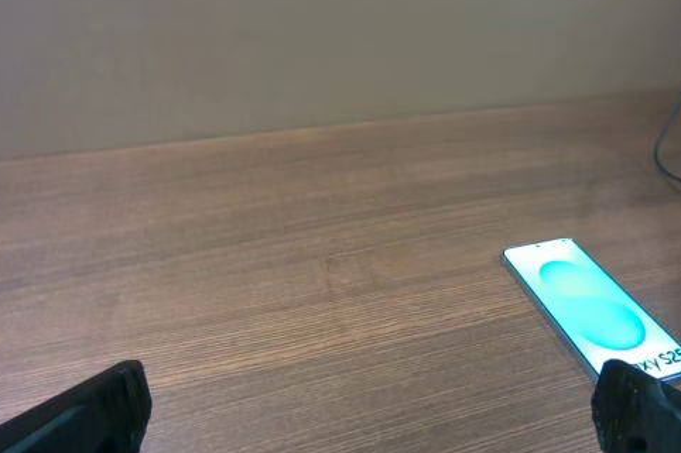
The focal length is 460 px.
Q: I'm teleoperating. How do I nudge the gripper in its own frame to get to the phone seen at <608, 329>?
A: right 16.2 cm, down 13.4 cm, forward 18.2 cm
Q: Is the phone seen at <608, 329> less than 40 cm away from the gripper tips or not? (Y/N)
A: Y
